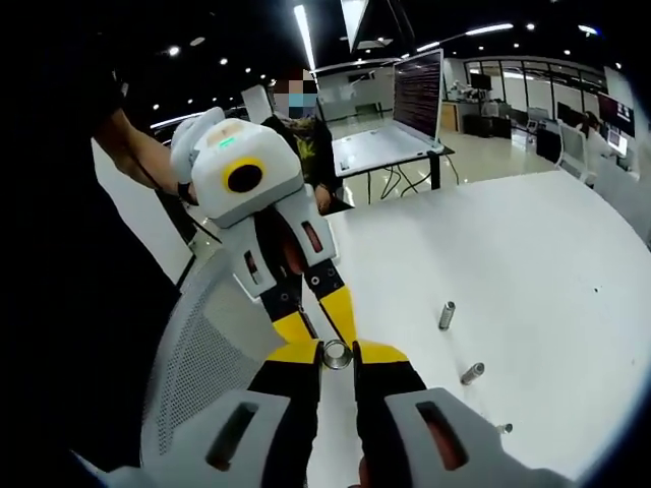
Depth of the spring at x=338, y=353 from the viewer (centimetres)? 11.3 centimetres
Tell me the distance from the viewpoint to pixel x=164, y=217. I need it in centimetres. 173.0 centimetres
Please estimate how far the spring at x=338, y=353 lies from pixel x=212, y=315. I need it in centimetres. 21.0 centimetres
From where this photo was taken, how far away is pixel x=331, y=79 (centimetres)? 441.2 centimetres
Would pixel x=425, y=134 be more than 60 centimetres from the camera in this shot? No
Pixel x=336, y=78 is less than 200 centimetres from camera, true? No
